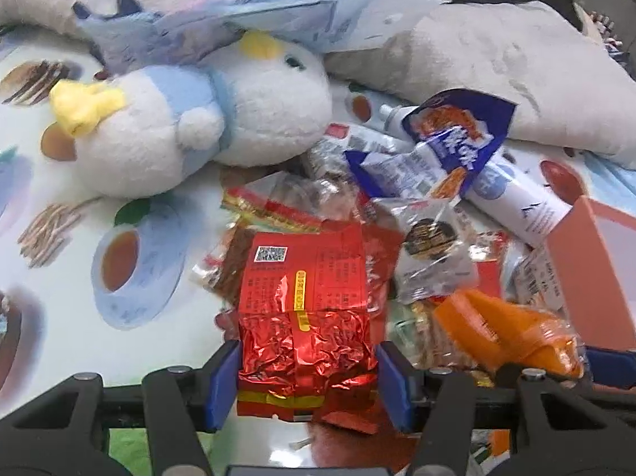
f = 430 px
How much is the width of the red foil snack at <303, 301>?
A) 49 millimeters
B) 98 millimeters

A

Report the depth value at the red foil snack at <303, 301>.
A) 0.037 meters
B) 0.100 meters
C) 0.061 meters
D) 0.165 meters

D

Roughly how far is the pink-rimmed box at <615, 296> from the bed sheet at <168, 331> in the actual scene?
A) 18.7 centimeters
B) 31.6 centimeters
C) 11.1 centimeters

B

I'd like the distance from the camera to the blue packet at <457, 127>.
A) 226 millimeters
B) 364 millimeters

B

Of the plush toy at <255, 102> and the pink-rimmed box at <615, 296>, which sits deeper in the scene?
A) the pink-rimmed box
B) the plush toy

B

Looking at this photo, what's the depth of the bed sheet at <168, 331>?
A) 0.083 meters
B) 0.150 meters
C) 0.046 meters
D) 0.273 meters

D

